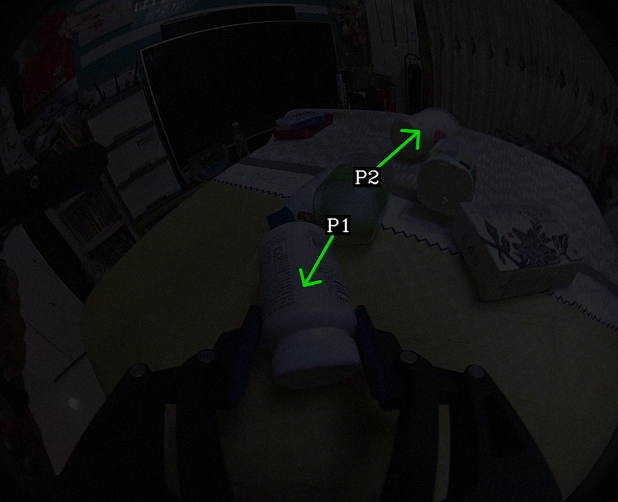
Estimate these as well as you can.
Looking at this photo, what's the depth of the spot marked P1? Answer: 4.1 inches
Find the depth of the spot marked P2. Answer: 9.5 inches
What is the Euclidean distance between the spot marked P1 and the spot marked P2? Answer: 10.0 inches
